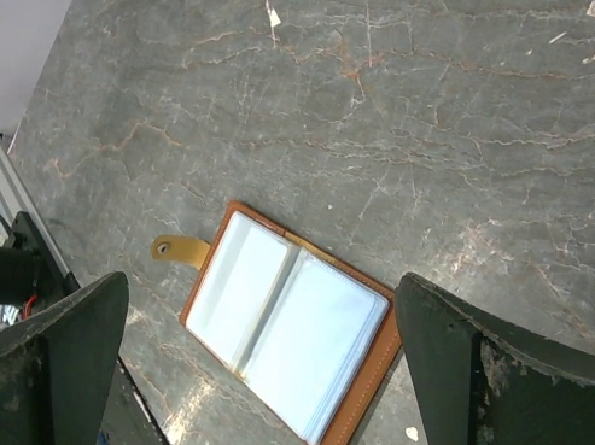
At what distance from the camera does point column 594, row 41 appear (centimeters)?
23.0 centimeters
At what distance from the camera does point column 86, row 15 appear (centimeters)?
56.3 centimeters
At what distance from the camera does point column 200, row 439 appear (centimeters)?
33.0 centimeters
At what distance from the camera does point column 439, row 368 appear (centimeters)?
11.5 centimeters
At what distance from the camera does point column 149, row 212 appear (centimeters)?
41.4 centimeters
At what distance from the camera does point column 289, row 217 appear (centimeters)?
31.9 centimeters
